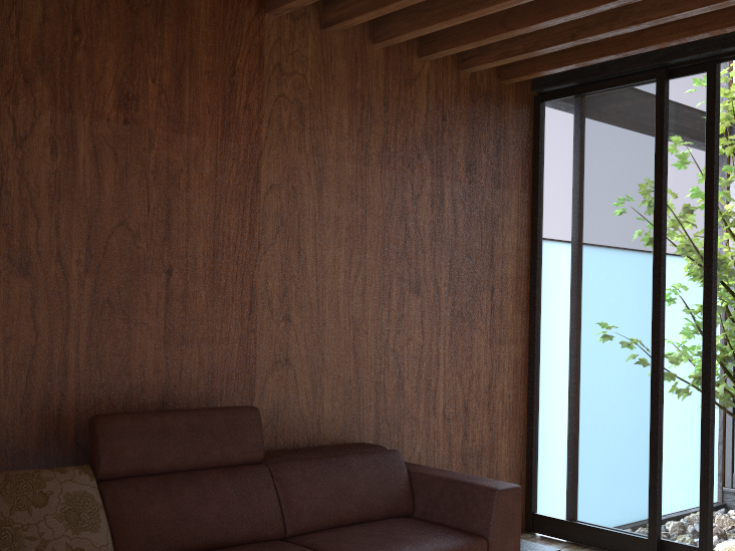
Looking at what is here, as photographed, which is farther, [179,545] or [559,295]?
[559,295]

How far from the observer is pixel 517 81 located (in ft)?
14.7

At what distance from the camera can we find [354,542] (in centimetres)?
305

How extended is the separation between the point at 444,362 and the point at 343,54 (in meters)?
1.48

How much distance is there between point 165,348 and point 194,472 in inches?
19.1

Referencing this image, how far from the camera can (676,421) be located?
3997 millimetres

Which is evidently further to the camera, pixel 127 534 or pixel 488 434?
pixel 488 434

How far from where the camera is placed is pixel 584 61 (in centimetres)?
409

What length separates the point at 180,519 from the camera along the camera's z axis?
289 cm

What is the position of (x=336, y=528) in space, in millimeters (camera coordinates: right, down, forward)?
(-112, 932, 3261)

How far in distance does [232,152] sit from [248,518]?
138 centimetres

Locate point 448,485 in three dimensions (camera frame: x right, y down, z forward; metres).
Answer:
(0.31, 0.82, 3.44)

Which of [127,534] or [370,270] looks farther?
[370,270]

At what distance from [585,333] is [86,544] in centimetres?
260

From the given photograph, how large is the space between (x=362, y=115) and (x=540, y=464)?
1.99m

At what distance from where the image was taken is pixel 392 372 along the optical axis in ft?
13.1

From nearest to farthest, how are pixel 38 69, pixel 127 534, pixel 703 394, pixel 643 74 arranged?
pixel 127 534
pixel 38 69
pixel 703 394
pixel 643 74

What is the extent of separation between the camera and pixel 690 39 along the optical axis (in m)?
3.72

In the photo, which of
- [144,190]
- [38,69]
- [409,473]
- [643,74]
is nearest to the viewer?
[38,69]

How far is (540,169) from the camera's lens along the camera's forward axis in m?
4.61

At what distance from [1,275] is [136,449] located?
27.8 inches

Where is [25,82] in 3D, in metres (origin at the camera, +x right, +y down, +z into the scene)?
(-1.12, -0.63, 2.97)

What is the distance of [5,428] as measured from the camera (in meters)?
2.90
